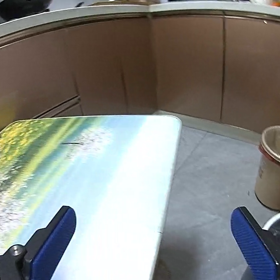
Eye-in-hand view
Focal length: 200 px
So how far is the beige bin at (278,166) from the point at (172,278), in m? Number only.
0.532
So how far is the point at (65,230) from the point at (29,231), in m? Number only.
0.218
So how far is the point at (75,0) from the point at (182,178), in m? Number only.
1.446
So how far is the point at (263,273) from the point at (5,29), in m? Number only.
0.794
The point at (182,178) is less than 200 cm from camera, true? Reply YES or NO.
YES
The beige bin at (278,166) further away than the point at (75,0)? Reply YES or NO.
NO
